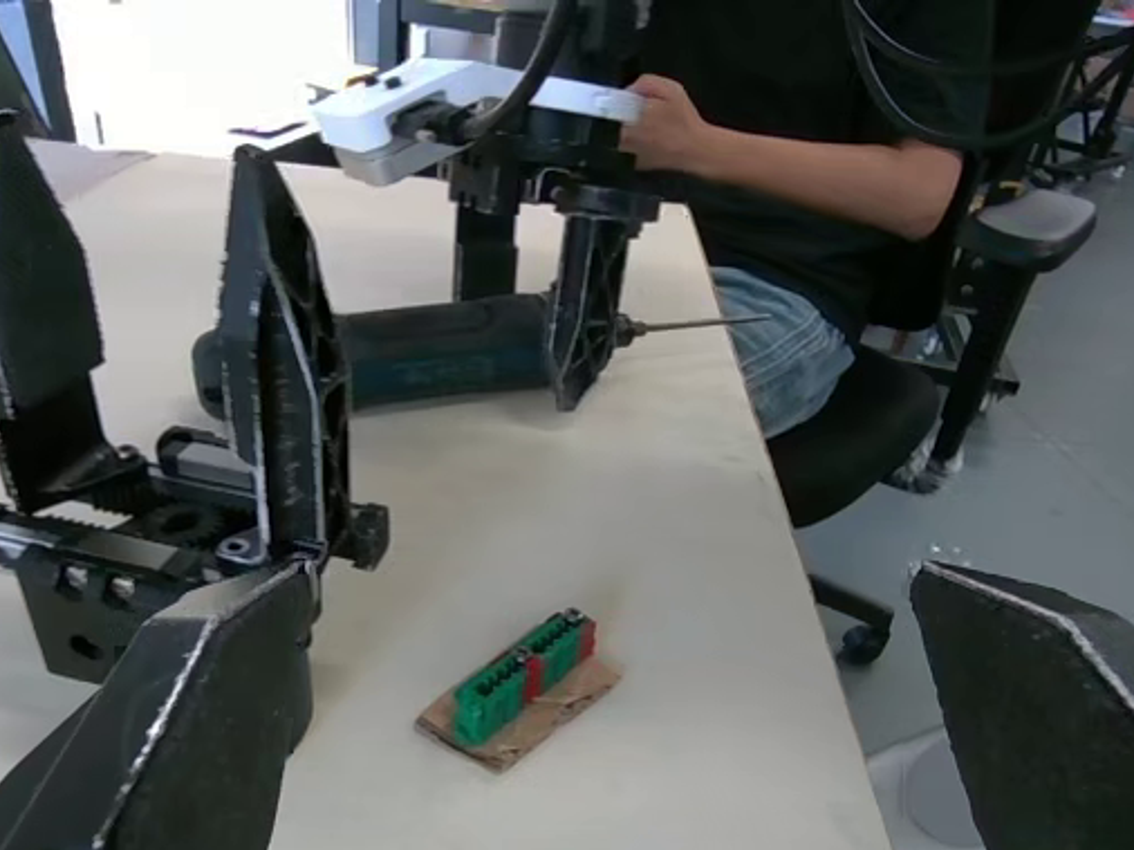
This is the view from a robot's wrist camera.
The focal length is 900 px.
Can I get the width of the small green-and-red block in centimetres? 1.5 cm
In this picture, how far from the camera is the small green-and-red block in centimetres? 23.4 cm
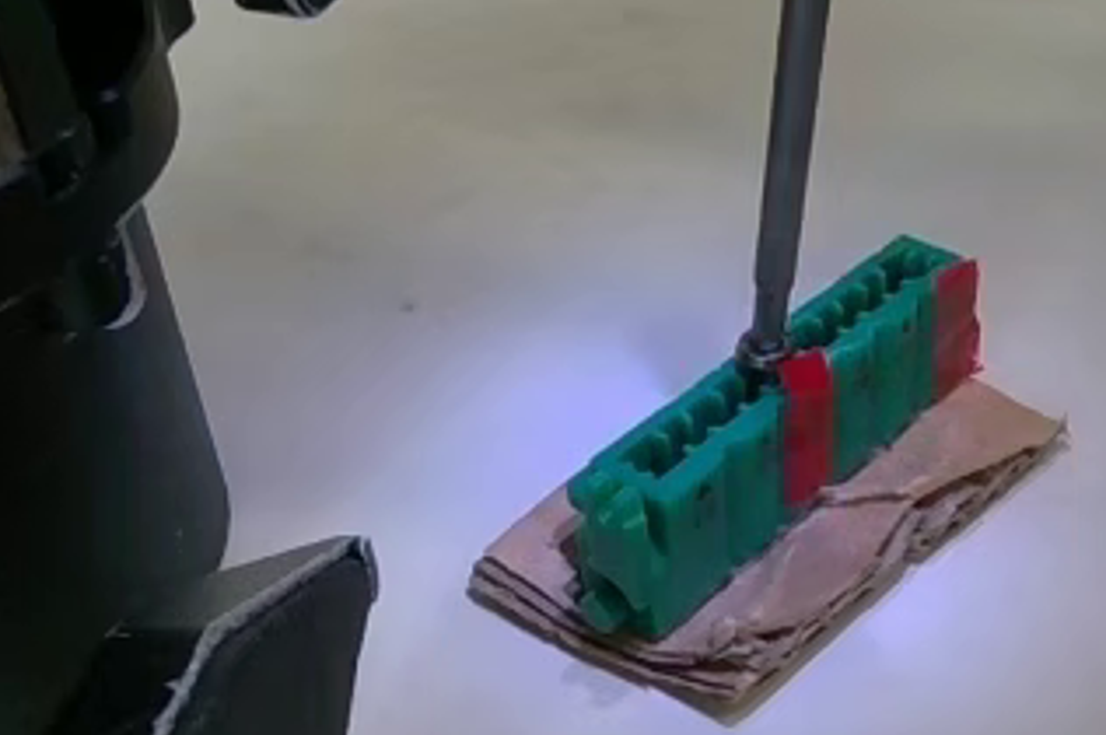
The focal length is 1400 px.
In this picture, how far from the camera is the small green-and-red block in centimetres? 11.3 cm
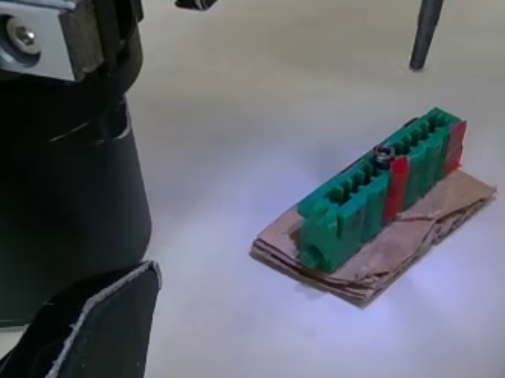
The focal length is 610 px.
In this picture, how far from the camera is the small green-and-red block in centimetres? 11.8 cm
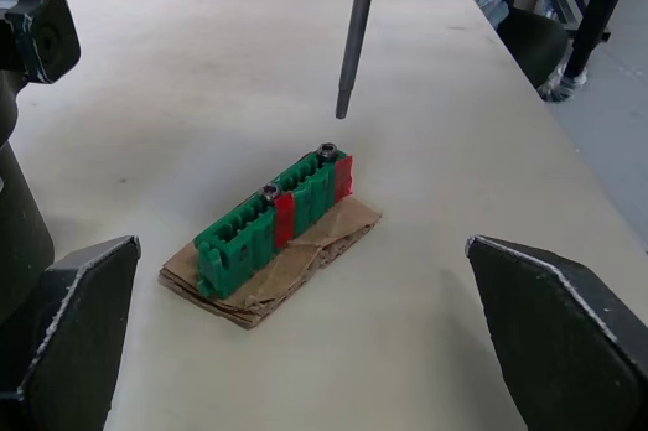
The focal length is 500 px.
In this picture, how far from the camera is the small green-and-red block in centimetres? 10.3 cm
